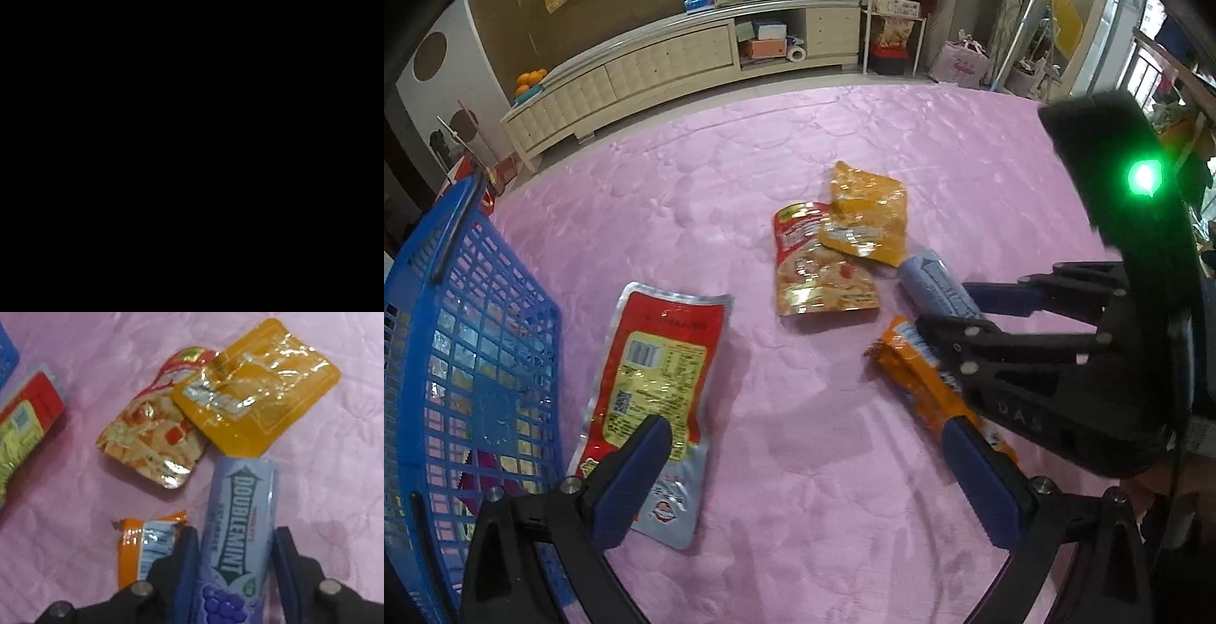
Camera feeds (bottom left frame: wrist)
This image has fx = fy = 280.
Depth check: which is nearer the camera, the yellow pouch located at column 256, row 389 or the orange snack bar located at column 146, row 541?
orange snack bar
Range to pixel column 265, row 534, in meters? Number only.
0.112
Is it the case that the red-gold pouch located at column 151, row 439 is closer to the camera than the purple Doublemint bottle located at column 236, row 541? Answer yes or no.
no
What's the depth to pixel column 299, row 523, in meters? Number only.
0.131
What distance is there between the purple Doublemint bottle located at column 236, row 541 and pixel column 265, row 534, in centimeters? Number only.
1.3
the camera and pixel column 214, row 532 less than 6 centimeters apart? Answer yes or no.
no
